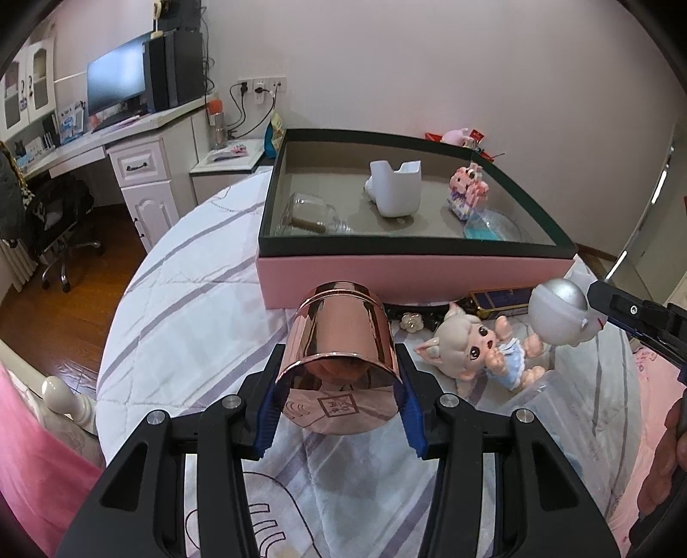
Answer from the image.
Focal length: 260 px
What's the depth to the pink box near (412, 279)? Maybe 170 millimeters.
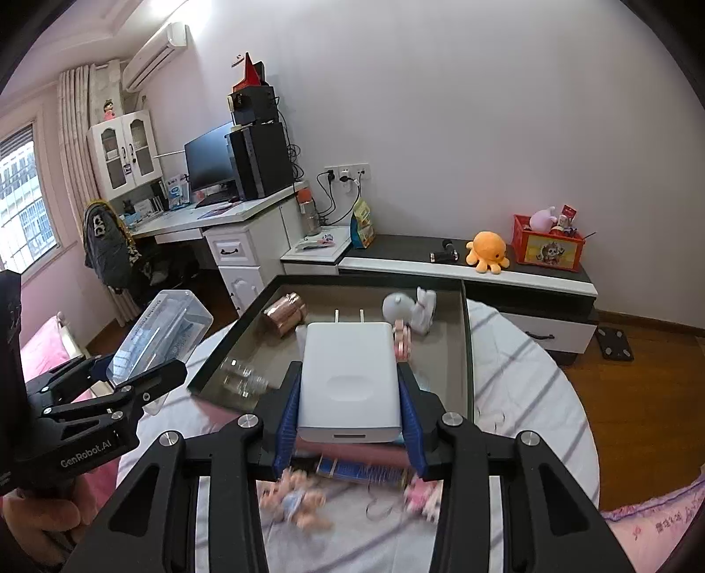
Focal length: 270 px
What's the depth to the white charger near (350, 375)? Maybe 107 millimeters.
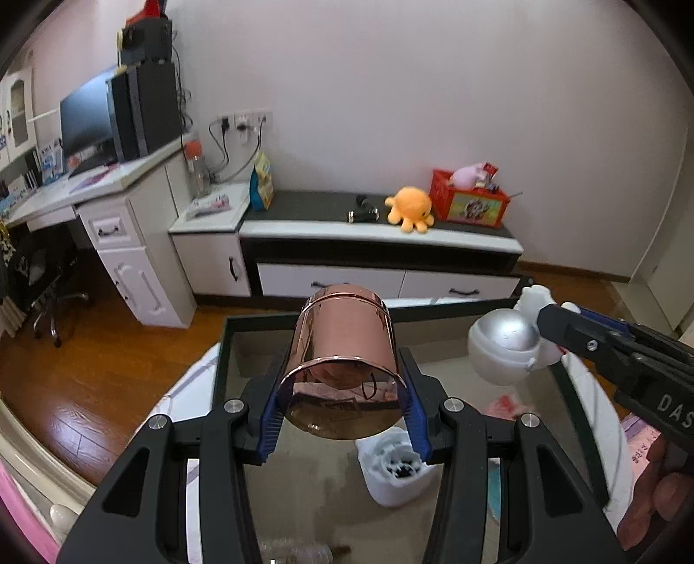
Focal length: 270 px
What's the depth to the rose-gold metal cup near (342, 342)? Maybe 84 millimeters.
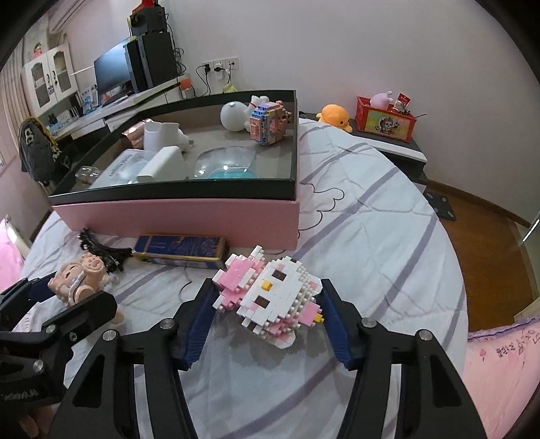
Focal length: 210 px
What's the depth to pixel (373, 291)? Maybe 120 millimeters.
